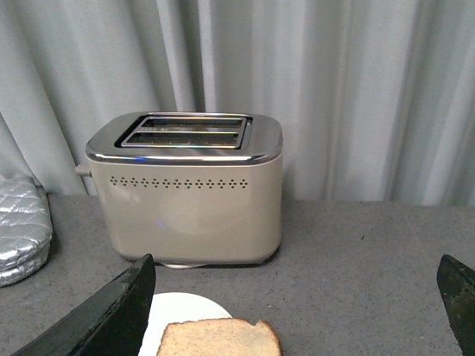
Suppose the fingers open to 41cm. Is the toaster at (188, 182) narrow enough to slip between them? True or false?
true
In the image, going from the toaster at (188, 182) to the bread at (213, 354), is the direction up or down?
down
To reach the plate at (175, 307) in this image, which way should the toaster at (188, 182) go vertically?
down
